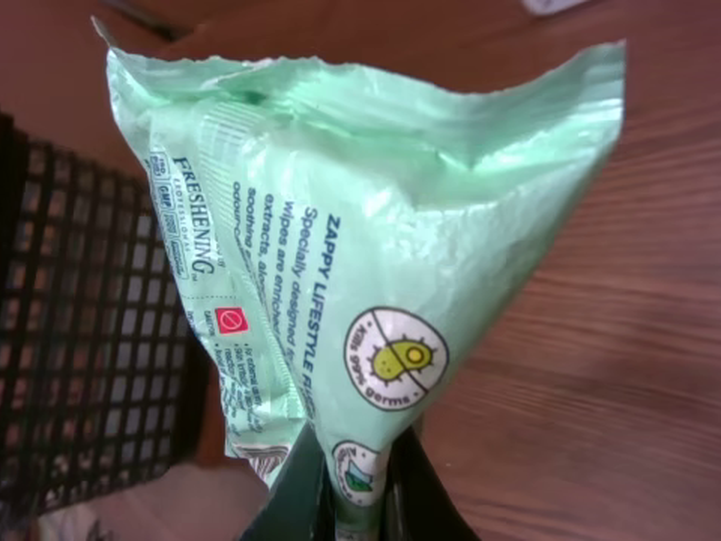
**Question:** So which is further, the surface at (131, 435) or the surface at (544, 232)?
**Answer:** the surface at (131, 435)

**Question:** Find the distance between the surface at (562, 448) and the camera. Report lengths in cm.
**Answer:** 34 cm

**Question:** Please tell me the depth of the surface at (577, 45) as seen from the camera. Report lengths in cm.
**Answer:** 37 cm

